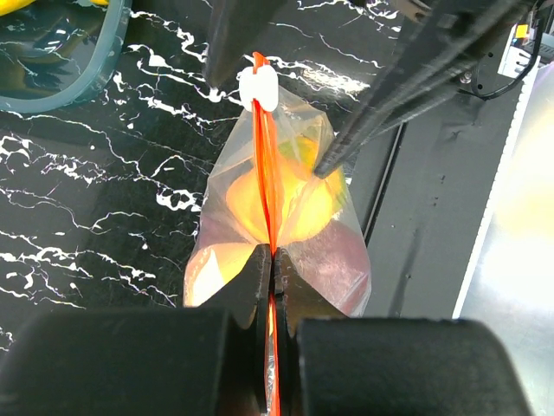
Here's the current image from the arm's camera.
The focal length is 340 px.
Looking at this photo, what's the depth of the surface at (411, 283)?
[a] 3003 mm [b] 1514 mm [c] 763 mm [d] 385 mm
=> [d]
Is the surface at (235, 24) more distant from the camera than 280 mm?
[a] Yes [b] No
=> [b]
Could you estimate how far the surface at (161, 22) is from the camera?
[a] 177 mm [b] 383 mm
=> [b]
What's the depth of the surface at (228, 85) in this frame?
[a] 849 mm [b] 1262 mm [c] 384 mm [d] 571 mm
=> [c]
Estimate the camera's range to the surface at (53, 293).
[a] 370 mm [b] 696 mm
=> [a]
